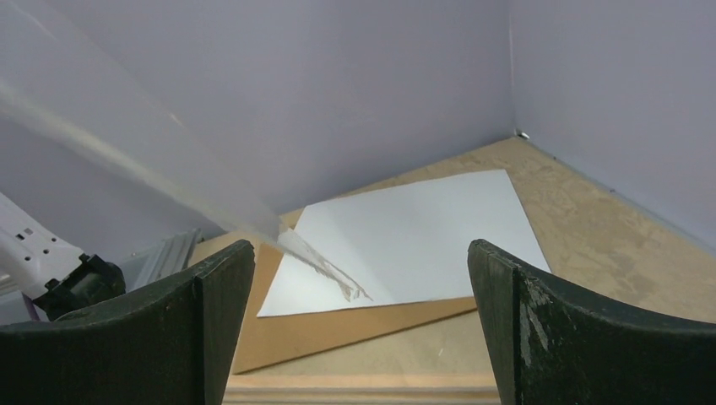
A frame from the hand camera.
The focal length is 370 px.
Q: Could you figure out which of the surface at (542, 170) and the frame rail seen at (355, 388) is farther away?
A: The surface at (542, 170).
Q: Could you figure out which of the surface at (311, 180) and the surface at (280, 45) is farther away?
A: The surface at (311, 180).
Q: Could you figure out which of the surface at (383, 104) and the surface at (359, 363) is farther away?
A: The surface at (383, 104).
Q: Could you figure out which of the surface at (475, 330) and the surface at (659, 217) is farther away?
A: The surface at (659, 217).
